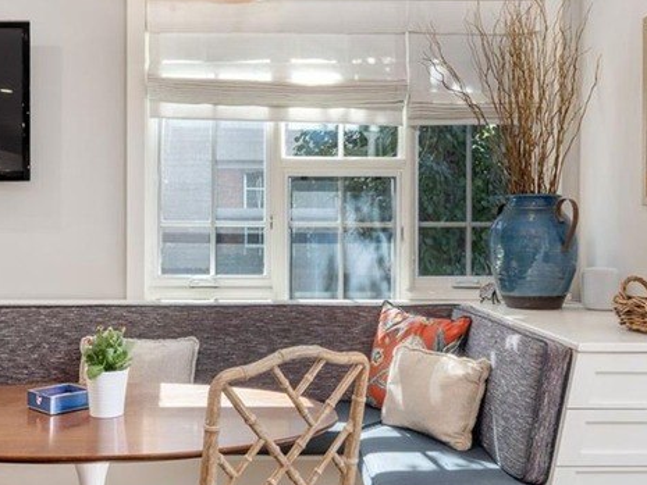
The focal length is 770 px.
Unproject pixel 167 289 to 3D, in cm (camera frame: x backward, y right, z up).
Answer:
(-335, -70, -21)

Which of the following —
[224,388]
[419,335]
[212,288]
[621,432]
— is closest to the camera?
[224,388]

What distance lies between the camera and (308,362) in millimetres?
3161

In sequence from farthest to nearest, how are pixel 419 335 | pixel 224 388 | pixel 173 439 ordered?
pixel 419 335
pixel 173 439
pixel 224 388

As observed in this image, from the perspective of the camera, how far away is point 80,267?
10.7ft

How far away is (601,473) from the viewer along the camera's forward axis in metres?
2.17

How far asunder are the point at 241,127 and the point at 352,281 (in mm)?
852

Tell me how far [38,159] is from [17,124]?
18cm

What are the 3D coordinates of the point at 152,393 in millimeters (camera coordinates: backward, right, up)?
(-2349, -540, -475)

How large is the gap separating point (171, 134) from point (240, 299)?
794mm

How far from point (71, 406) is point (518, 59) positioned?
6.87ft

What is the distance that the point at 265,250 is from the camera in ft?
11.2

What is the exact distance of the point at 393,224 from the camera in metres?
3.48

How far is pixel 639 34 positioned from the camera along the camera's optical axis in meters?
2.88

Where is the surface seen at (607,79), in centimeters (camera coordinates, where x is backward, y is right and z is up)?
(-316, 111, 64)

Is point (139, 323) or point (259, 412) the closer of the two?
point (259, 412)

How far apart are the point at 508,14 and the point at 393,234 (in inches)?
41.8

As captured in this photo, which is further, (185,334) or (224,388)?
(185,334)

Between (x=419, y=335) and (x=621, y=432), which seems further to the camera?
(x=419, y=335)

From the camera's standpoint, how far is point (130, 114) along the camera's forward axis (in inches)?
128

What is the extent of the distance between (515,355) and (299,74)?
5.20 feet

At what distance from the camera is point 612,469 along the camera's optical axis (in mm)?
2170

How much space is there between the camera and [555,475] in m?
2.16
